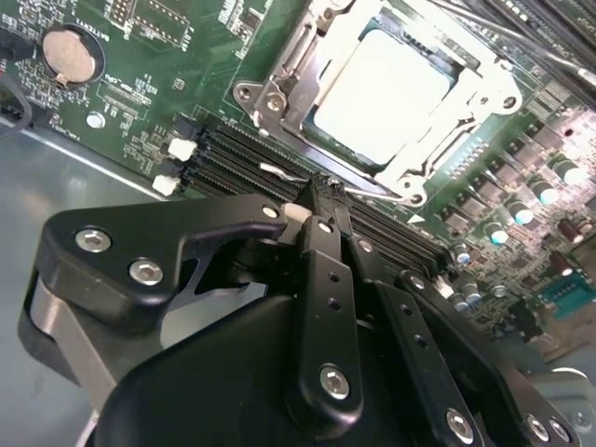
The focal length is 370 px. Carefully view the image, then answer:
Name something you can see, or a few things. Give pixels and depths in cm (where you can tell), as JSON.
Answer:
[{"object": "green motherboard", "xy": [140, 84], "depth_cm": 15.5}, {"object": "thin wire locking lever", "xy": [277, 170]}, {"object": "cpu cover", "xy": [279, 88], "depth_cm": 14.7}]

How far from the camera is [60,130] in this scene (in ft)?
0.554

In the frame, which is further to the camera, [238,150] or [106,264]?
[238,150]

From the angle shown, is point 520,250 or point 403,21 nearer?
point 403,21

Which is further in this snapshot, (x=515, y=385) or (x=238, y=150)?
(x=238, y=150)

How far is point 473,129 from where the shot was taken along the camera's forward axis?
0.500 ft

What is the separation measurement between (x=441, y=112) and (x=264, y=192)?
3.36 inches

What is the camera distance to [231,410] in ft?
0.188

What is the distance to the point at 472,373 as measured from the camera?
3.66 inches

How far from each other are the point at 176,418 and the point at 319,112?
12.4 centimetres

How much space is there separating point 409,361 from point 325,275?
27 millimetres

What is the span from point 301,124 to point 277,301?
0.296 ft

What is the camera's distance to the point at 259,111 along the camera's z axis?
15.5cm

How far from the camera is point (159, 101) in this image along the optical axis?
0.520 ft

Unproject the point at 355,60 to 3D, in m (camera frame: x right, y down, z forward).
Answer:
(0.022, -0.060, 0.137)

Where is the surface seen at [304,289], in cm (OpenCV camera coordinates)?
(0.2, 1.5, 8.5)

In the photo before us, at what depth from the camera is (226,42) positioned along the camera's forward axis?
0.471 feet

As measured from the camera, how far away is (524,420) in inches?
3.02
